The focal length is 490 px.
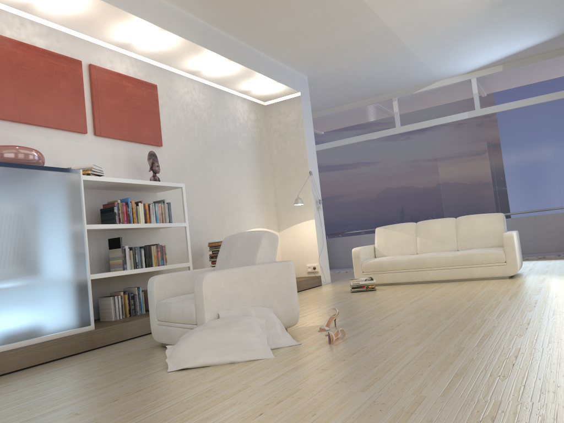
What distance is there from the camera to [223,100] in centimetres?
748

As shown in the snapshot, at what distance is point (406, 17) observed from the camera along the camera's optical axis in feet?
21.6

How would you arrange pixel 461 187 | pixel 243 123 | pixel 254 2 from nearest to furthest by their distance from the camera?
pixel 254 2 < pixel 243 123 < pixel 461 187

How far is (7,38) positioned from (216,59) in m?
2.57

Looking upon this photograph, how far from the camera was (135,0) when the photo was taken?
201 inches

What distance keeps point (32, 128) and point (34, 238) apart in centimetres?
139

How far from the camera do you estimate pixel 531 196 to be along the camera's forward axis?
28.7ft

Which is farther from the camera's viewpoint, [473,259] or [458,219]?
[458,219]

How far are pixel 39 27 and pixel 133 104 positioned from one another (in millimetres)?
1257

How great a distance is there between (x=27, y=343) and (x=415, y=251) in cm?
525

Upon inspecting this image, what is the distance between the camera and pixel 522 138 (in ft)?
29.0

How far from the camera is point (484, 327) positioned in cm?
335

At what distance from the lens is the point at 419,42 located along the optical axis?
7488 mm

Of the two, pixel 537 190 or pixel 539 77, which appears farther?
pixel 539 77

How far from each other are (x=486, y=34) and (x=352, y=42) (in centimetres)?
213

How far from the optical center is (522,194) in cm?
882

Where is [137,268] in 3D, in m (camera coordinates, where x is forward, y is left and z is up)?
(5.06, 1.50, -0.59)

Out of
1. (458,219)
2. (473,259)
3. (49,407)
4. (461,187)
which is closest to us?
(49,407)

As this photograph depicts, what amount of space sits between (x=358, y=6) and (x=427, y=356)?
4.79 m

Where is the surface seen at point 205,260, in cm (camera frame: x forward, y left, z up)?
(662, 103, -67)

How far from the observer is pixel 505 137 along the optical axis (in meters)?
8.97

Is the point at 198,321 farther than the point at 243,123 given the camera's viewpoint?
No

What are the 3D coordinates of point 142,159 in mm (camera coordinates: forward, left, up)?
(5868, 1671, 625)
